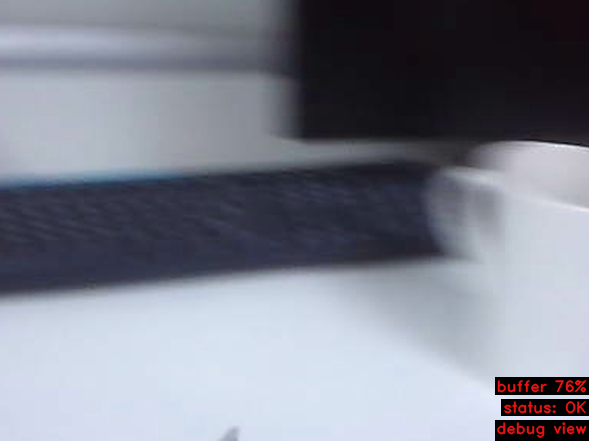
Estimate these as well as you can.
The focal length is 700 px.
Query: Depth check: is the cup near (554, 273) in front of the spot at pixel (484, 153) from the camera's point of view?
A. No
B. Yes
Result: B
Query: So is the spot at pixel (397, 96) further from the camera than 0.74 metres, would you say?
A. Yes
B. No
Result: B
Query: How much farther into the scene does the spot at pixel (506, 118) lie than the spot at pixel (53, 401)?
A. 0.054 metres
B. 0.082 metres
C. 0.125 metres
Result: C
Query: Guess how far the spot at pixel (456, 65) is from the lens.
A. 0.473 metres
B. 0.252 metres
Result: A
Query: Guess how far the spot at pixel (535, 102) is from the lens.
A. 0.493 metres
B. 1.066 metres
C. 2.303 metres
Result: A
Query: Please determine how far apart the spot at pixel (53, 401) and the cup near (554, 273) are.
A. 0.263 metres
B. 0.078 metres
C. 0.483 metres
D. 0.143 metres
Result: A
